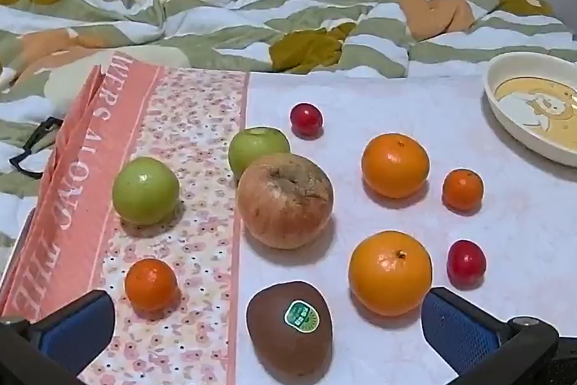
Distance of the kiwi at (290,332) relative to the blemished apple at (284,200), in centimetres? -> 9.2 centimeters
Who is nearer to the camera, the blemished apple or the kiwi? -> The kiwi
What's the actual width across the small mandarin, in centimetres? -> 3.7 centimeters
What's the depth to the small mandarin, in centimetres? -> 31.6 centimeters
